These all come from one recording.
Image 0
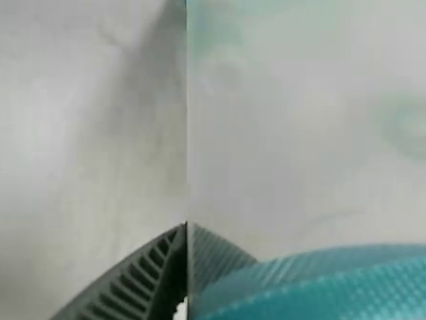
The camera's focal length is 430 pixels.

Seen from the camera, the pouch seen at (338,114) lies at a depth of 199 mm.
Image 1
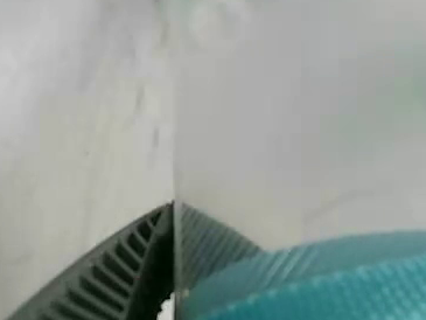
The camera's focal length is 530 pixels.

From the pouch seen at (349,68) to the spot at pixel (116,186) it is 131 mm.
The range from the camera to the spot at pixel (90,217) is 267 mm.
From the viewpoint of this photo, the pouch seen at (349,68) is 186 mm away.
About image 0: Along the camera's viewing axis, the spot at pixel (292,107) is 202 mm out.
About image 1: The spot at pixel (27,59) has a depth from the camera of 245 mm.
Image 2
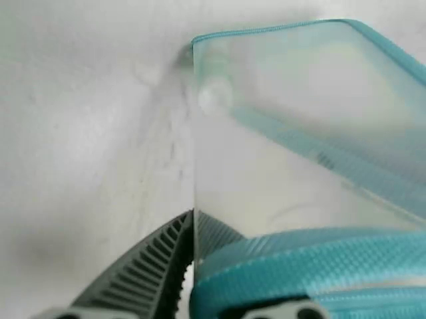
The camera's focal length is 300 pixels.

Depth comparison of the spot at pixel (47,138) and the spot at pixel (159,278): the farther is the spot at pixel (47,138).
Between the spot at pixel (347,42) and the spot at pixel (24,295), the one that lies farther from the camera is the spot at pixel (24,295).
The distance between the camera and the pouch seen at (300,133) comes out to 222 mm.
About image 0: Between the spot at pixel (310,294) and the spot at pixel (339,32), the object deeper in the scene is the spot at pixel (339,32).
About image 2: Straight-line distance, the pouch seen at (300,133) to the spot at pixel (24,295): 287 mm.
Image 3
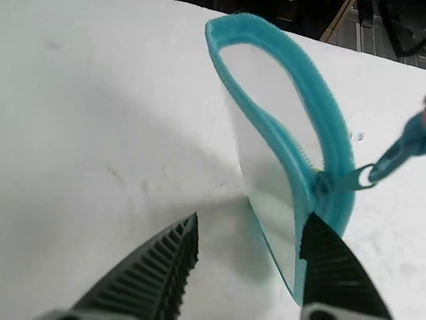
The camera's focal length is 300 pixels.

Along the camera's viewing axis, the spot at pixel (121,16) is 425 mm out.
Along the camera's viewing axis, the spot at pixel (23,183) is 314 mm out.
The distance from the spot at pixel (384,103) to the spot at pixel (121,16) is 379 mm.
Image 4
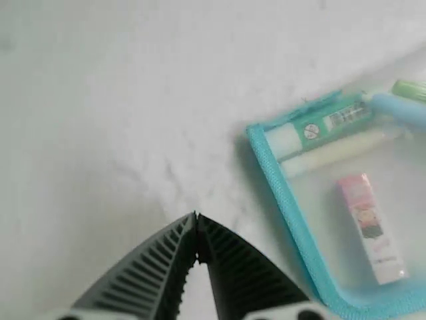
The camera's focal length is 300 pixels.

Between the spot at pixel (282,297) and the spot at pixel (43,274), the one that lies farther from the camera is the spot at pixel (43,274).
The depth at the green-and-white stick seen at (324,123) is 188 mm.
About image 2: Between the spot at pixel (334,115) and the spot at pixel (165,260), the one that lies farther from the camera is the spot at pixel (334,115).
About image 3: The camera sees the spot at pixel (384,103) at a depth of 400 mm.
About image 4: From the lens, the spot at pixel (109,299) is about 82 mm away.
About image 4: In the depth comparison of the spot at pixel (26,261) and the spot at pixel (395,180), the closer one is the spot at pixel (395,180).
